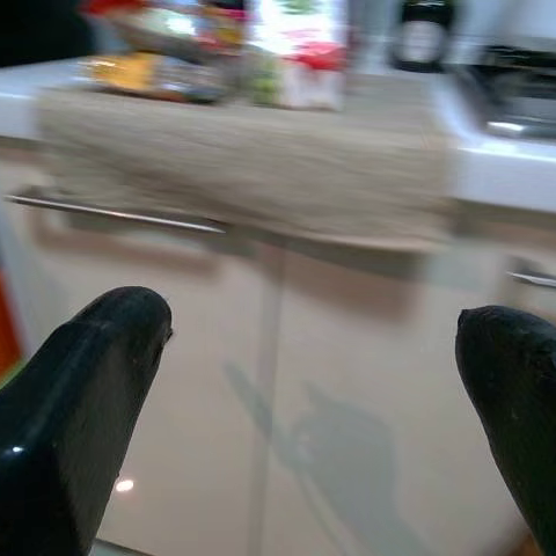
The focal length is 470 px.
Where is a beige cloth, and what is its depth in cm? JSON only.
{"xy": [358, 176], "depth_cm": 33.4}
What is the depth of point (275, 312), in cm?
44.5
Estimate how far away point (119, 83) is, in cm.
38.6
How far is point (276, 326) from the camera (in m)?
0.453
